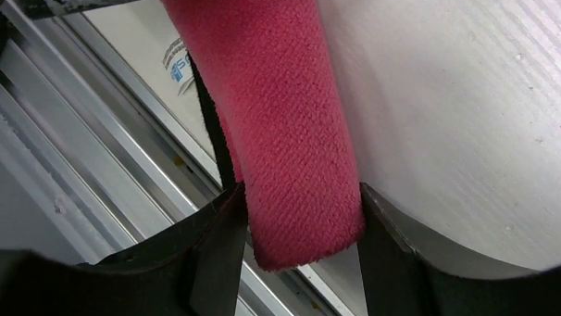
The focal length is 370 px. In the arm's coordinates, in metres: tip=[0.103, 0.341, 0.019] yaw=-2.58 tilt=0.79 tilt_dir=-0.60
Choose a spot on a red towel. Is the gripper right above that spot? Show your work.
Red towel: pixel (247, 23)
Spot straight below the gripper: (300, 191)
Error right in the picture: about -0.007 m
Error up in the picture: about 0.062 m
Picture right, in the arm's axes = (cos(yaw), sin(yaw)) = (cos(-2.58), sin(-2.58)) = (-0.846, -0.533)
Picture up, in the arm's axes = (-sin(yaw), cos(yaw)) = (0.533, -0.846)
Move = error right * picture right + error up * picture up = -0.007 * (-0.846, -0.533) + 0.062 * (0.533, -0.846) = (0.039, -0.049) m
New position = tip + move = (0.103, 0.341) + (0.039, -0.049) = (0.142, 0.292) m
Length of the move = sqrt(0.039^2 + (-0.049)^2) = 0.063 m
Lined up (within 0.02 m)? 0.063 >= 0.02, so no
